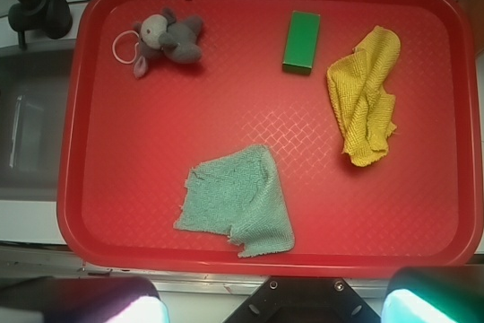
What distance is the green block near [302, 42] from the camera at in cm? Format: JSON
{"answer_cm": 29.6}
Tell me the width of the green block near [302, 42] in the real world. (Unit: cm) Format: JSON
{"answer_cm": 3.1}
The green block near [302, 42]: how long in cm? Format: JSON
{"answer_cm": 6.6}
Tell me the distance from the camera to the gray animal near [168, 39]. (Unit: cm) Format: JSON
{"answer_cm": 26.3}
